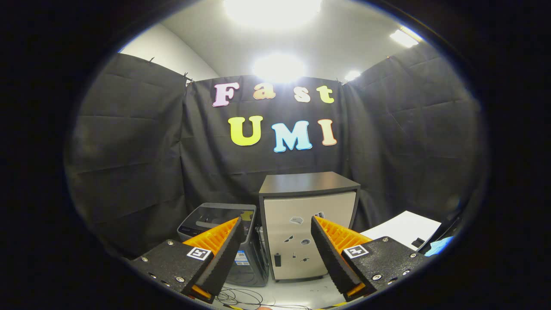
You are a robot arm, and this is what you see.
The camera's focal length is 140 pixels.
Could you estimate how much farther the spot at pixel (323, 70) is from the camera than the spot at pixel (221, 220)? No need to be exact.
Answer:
Something like 5 ft.
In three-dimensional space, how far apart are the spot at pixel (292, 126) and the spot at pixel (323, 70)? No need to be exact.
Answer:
They're about 7 ft apart.
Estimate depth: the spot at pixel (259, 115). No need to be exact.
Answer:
4 ft.
